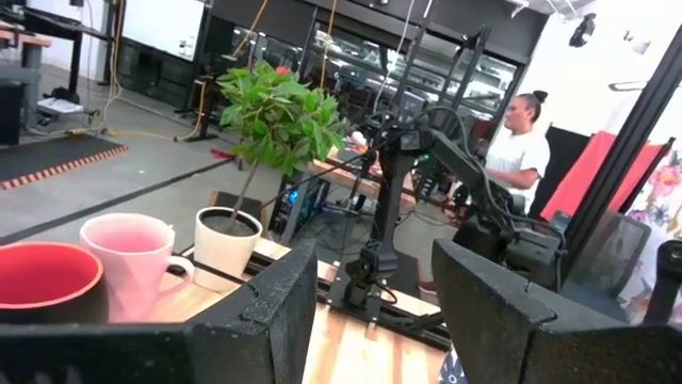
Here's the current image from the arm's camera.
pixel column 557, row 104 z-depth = 14.3 feet
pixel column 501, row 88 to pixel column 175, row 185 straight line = 14.2 feet
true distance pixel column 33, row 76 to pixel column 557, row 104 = 18.3 feet
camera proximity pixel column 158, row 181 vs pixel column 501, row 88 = pixel column 158, row 181
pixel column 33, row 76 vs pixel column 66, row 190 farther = pixel column 33, row 76
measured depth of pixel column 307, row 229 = 9.8 feet
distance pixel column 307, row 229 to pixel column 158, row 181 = 4.6 feet
